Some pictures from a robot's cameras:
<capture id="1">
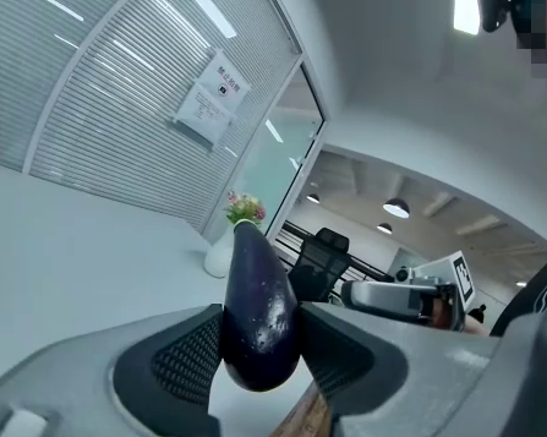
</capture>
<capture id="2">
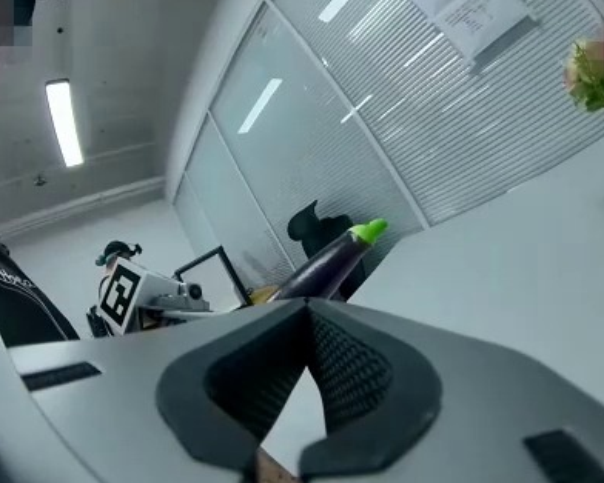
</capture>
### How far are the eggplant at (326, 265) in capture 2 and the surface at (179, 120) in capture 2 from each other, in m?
3.04 m or so.

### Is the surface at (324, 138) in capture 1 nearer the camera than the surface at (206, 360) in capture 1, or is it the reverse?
The closer one is the surface at (206, 360) in capture 1.

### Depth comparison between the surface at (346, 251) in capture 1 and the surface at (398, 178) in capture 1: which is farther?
I'd go with the surface at (398, 178) in capture 1.

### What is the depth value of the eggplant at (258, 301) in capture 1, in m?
Roughly 0.10 m.

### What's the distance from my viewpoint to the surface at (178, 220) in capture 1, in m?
I'd estimate 0.99 m.

